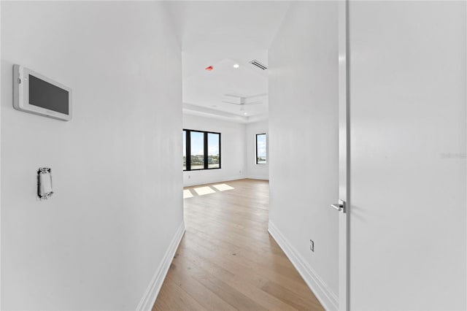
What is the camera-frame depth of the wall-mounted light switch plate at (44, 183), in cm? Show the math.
Edge pixels: (45, 167), (45, 199)
Real size across the line of sight ≈ 10.2 cm
Size in the image = 199 - 167 = 32 px
Focal length ≈ 200 px
Depth = focal length * real size / size in the image = 200 * 10.2 / 32 = 63.7 cm
